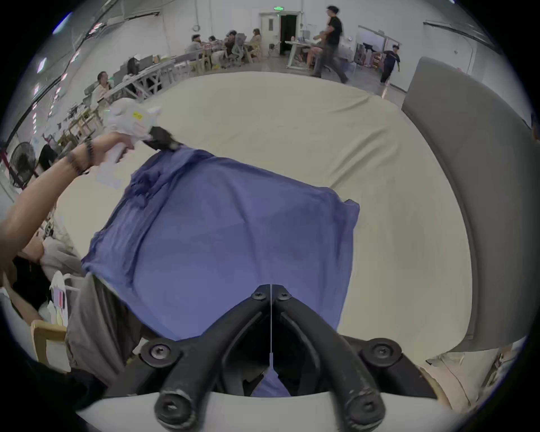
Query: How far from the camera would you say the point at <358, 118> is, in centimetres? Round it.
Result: 51
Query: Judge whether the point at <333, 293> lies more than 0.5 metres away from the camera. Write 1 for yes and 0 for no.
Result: 0
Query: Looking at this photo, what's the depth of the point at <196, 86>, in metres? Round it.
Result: 0.76
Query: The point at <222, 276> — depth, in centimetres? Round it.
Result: 24
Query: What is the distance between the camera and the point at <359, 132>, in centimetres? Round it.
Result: 45
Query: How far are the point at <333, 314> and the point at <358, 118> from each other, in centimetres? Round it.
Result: 68
